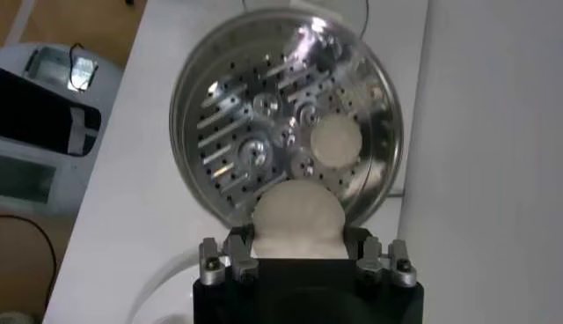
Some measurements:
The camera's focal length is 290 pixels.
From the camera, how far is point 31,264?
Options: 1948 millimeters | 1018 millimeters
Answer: 1018 millimeters
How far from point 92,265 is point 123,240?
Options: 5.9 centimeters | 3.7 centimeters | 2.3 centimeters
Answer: 5.9 centimeters
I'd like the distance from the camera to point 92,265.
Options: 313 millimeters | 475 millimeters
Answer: 475 millimeters
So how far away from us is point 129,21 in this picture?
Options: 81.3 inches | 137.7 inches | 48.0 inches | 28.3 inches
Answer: 48.0 inches
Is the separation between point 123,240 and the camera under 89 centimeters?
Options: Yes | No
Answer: Yes
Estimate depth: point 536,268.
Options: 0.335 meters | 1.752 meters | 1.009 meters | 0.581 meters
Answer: 0.335 meters
